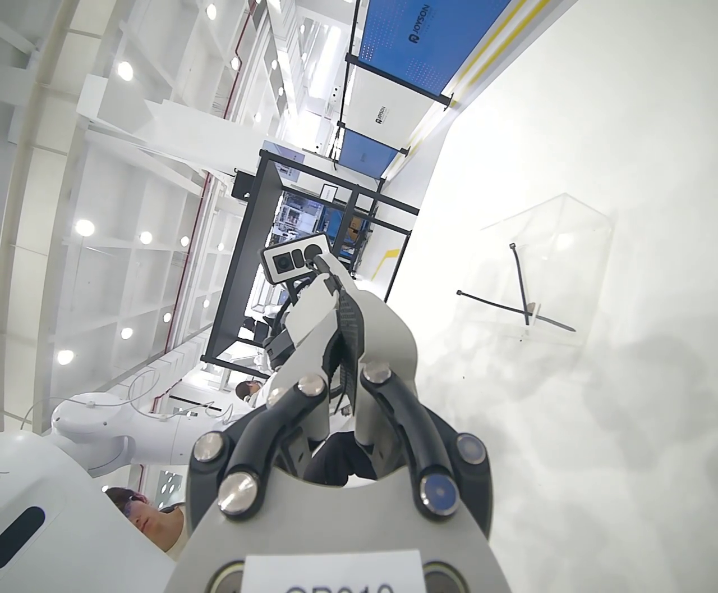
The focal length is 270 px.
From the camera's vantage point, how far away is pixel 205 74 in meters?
3.063

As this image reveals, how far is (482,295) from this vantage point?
0.978 feet

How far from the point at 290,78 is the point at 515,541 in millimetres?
4881

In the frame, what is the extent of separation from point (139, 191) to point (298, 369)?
3632 mm

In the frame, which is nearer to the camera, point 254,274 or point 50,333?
point 254,274

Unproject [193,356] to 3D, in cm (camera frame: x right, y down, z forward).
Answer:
(-240.9, 109.2, 409.8)

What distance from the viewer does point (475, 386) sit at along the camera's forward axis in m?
0.263

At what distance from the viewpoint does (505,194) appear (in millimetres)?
313

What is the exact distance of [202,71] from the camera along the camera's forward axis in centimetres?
299.5

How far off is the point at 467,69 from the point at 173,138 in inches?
87.21

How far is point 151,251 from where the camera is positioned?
10.620 ft

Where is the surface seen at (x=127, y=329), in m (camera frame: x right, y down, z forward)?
(-2.701, 0.547, 3.200)

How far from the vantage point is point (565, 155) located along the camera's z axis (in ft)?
0.791

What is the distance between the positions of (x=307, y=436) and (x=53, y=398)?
3801 mm

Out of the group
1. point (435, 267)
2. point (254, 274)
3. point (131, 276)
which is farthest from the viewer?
point (131, 276)

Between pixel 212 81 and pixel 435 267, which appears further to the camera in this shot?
pixel 212 81

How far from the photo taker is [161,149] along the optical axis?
2203 mm

